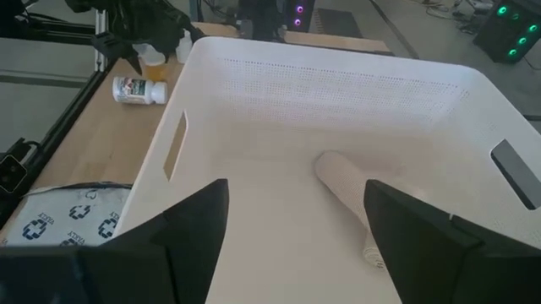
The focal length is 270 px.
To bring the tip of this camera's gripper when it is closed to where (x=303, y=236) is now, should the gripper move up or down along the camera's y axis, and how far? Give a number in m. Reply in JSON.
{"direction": "down", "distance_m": 0.109}

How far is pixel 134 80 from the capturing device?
0.55 metres

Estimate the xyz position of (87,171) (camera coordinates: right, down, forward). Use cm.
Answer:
(-29.7, 3.4, 44.1)

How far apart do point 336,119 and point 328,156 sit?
7.6cm

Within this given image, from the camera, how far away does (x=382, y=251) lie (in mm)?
91

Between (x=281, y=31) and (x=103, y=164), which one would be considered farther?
(x=281, y=31)

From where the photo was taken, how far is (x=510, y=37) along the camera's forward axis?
129.21 inches

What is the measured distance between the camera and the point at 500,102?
318 millimetres

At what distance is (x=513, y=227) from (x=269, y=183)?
31.2cm

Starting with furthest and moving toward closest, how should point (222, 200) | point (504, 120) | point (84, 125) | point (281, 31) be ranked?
point (281, 31) > point (84, 125) > point (504, 120) > point (222, 200)

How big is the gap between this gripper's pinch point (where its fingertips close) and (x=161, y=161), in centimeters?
14.7

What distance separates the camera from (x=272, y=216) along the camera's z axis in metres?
0.42

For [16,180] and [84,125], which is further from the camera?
[84,125]

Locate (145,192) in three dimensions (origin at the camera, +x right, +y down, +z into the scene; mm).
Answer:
(-86, 29, 190)

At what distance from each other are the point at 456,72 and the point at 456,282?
0.39 meters

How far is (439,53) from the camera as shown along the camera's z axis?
3278mm

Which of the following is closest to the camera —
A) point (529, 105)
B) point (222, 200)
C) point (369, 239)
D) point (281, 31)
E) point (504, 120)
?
point (222, 200)

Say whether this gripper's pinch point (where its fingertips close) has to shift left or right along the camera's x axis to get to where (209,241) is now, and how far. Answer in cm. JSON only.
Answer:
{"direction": "left", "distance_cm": 3.0}

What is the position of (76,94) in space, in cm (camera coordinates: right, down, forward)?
(-40.6, -12.0, 56.8)

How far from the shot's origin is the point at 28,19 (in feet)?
2.17

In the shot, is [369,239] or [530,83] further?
[530,83]

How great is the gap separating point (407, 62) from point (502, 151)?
0.15m

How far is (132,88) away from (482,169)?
59.7 cm

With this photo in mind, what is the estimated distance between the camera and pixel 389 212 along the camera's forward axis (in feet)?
0.28

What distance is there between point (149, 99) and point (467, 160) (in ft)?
1.84

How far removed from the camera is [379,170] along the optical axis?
1.594ft

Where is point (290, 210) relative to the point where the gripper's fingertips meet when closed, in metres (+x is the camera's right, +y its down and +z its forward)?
(0.024, 0.075, 0.318)
